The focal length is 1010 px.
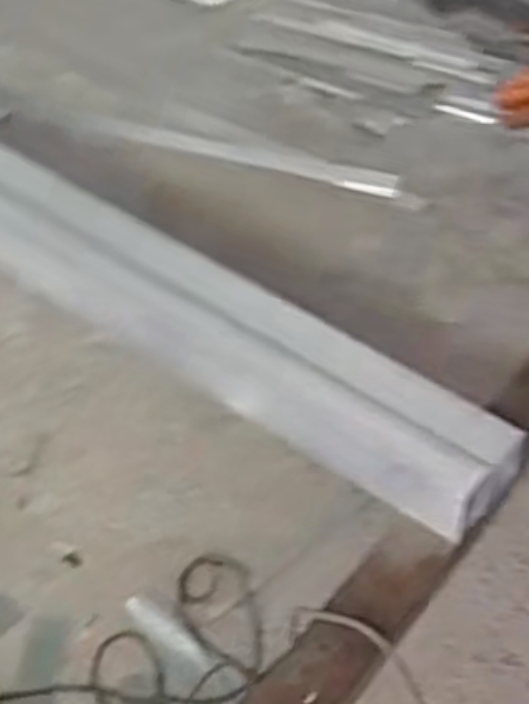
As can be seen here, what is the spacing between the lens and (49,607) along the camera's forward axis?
1.677 meters

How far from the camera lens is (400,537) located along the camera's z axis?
1160mm

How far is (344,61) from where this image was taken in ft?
8.784

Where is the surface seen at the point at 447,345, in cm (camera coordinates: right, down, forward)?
(36.4, -1.3, 199.1)

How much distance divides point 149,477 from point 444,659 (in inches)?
24.58

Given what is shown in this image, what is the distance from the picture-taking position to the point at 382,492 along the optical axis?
1187 millimetres

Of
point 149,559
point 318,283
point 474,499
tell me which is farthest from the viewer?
point 318,283

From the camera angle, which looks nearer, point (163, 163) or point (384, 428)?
point (384, 428)

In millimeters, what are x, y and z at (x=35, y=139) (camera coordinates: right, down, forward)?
(-554, -515, 2561)

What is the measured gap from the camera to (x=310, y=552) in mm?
1636

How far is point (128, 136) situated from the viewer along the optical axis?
252.2 cm

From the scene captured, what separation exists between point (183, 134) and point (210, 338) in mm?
1339

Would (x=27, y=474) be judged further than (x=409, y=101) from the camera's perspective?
No

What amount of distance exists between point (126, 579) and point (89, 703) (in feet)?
0.898

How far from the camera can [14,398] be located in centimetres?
194.3

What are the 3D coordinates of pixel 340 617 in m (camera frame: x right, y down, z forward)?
(0.085, 0.297, 1.107)

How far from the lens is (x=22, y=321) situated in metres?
2.069

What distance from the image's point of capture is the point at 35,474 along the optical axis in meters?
1.782

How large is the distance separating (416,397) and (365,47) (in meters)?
1.821

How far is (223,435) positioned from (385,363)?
76.7 cm

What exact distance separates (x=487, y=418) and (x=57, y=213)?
2.284ft

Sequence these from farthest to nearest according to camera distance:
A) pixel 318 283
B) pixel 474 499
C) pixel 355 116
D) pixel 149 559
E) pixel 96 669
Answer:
pixel 355 116 → pixel 318 283 → pixel 149 559 → pixel 96 669 → pixel 474 499
